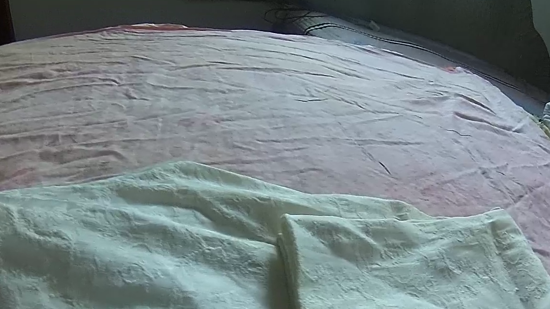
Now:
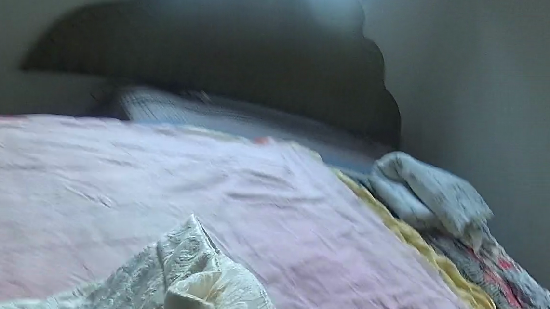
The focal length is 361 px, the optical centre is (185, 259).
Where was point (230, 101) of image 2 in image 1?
[397, 31]
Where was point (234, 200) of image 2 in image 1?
[462, 119]
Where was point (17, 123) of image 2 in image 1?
[223, 34]
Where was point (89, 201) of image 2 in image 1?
[345, 103]
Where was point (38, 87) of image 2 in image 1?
[203, 15]
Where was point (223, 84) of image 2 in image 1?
[388, 14]
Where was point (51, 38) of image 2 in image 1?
out of view
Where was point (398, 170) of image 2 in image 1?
out of view
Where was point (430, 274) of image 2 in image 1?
out of view
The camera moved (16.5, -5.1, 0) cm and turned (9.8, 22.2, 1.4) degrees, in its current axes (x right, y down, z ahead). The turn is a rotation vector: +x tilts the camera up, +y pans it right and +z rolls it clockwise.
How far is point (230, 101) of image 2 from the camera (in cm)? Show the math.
Match in image 1: (397, 31)
Lens distortion: too large to triangulate
Estimated depth ≈ 150.6 cm
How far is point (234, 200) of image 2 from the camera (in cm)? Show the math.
Match in image 1: (462, 119)
Lens distortion: too large to triangulate
Estimated depth ≈ 59.8 cm
